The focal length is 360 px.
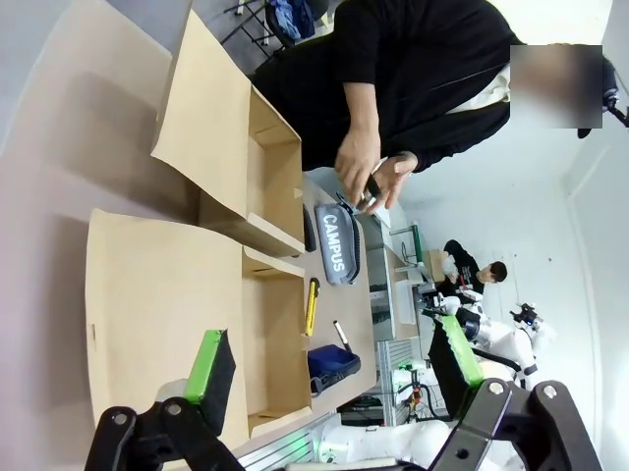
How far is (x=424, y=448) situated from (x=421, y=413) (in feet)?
5.263

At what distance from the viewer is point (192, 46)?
36.5 centimetres

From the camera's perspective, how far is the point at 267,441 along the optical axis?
0.550m

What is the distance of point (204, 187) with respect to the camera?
0.372m

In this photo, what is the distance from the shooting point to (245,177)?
1.556ft

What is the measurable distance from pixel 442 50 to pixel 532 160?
2.816m

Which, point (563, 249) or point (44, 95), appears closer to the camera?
point (44, 95)

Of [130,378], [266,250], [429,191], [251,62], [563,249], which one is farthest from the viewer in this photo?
[429,191]

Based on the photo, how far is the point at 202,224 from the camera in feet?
1.583

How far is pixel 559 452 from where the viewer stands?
2.48 inches

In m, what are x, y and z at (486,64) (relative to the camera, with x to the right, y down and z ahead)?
(0.386, -0.395, 0.665)

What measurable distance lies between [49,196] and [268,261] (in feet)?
0.987

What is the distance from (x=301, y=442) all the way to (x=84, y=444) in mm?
782

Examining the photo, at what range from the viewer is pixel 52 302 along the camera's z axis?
0.877 ft

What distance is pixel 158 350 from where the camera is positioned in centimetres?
29.4

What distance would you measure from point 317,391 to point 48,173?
1.920 feet

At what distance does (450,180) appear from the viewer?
3.230m

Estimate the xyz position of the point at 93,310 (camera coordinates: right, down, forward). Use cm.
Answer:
(-18.8, 6.0, 26.0)

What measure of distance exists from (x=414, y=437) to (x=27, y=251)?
1018 mm

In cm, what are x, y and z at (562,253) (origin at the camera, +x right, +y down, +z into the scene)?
(230.0, 12.0, 274.5)

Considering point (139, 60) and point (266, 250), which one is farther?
point (266, 250)

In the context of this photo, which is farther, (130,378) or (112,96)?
(112,96)

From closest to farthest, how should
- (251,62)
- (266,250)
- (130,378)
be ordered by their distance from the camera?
(130,378), (266,250), (251,62)
